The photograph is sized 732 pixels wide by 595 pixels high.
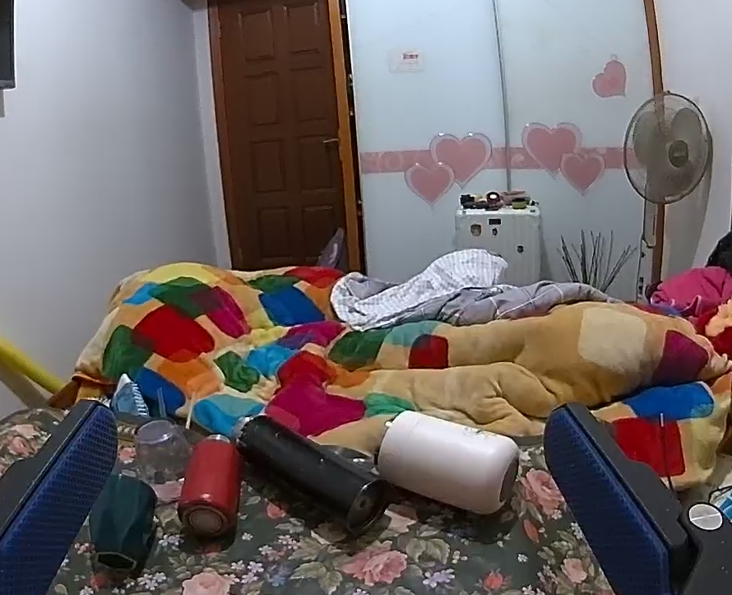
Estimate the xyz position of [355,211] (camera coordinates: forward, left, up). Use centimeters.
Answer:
(232.6, 4.6, 39.3)

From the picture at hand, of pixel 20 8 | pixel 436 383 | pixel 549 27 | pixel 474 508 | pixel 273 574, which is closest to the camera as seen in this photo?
pixel 273 574

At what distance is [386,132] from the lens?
2229mm

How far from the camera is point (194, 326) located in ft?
3.36

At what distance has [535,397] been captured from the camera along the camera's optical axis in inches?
31.08

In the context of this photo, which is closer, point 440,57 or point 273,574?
point 273,574

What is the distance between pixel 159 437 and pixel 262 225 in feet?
8.67

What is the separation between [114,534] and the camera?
402 mm

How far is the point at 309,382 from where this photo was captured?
2.899ft

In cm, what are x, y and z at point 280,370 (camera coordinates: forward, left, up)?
(99.1, 16.7, -14.6)

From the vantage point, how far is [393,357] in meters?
0.99

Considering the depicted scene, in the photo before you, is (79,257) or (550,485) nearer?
(550,485)

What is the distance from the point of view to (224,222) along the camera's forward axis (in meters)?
3.09

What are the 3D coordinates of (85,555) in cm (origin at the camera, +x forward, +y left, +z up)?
(42.6, 28.6, -27.7)

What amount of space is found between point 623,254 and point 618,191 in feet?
0.98

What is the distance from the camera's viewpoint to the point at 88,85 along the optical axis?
1.78m

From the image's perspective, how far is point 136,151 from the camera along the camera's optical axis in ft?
7.24

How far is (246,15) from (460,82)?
1.47 m

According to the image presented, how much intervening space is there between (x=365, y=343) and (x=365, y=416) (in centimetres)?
22.3

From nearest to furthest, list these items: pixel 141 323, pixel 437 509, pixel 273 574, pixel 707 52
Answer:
pixel 273 574 → pixel 437 509 → pixel 141 323 → pixel 707 52

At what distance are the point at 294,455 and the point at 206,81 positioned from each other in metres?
2.88

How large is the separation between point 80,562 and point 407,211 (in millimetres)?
2085
